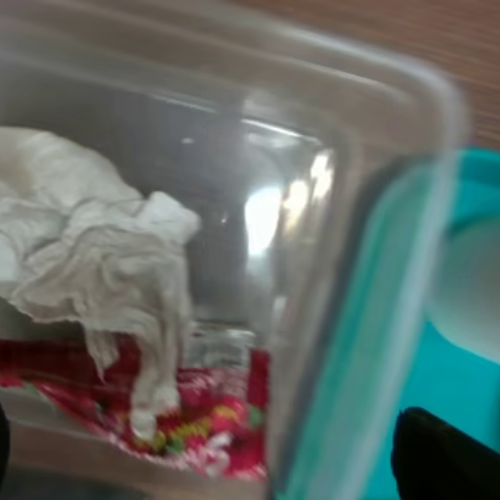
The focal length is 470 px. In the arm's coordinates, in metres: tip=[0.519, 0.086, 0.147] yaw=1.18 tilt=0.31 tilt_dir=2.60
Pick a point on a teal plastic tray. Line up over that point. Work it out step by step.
Teal plastic tray: at (461, 387)
Going straight down, the gripper lands at: (187, 289)
Gap right in the picture ≈ 0.152 m
Gap up in the picture ≈ -0.059 m
Picture right, in the arm's axes = (cos(yaw), sin(yaw)) = (cos(1.18), sin(1.18)) = (0.381, 0.925)
Picture up, in the arm's axes = (-sin(yaw), cos(yaw)) = (-0.925, 0.381)
Move = gap right · picture right + gap up · picture up = 0.152 · (0.381, 0.925) + (-0.059) · (-0.925, 0.381) = (0.112, 0.118) m
Target = tip + move = (0.519, 0.086) + (0.112, 0.118) = (0.631, 0.204) m
Distance to move = √(0.112² + 0.118²) = 0.163 m
Lined up before moving (within 0.02 m)? 0.163 ≥ 0.02, so no
